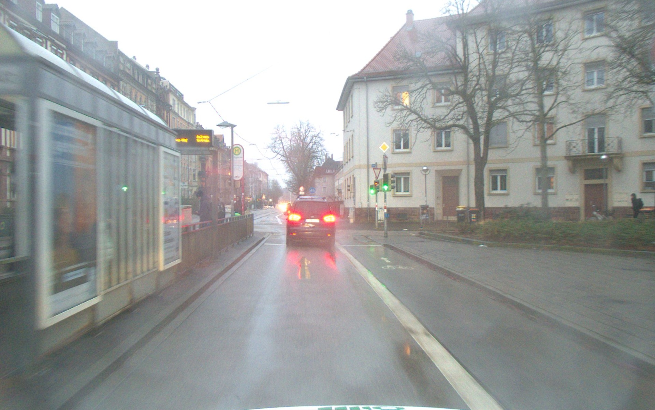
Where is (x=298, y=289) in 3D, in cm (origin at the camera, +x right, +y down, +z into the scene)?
(-62, 148, 982)

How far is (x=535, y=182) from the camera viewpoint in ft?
117

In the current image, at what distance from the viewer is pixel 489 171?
37.5 m

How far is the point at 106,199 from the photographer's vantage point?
20.3 feet

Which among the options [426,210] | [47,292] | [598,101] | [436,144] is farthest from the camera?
[436,144]

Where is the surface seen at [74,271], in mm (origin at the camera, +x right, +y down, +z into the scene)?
(-2347, 605, 5006)

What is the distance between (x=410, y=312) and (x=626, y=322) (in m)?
2.69

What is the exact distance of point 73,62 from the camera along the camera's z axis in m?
4.83

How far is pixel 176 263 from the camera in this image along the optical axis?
927 cm

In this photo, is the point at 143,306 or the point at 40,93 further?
the point at 143,306

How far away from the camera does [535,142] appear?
35563 millimetres

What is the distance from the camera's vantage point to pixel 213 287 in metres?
9.90

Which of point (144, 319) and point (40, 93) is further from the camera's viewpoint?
point (144, 319)

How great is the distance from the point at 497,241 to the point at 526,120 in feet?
67.8

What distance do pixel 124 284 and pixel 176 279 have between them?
282cm

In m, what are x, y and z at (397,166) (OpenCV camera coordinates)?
(4.71, -2.45, 40.20)

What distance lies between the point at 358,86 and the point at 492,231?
25.2m

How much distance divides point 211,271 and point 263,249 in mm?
6972

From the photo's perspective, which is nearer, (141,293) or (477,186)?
(141,293)

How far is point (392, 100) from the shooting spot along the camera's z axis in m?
33.9

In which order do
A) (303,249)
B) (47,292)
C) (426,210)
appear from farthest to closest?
(426,210)
(303,249)
(47,292)

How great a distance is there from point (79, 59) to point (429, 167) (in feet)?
117

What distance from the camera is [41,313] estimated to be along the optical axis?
4.61 meters
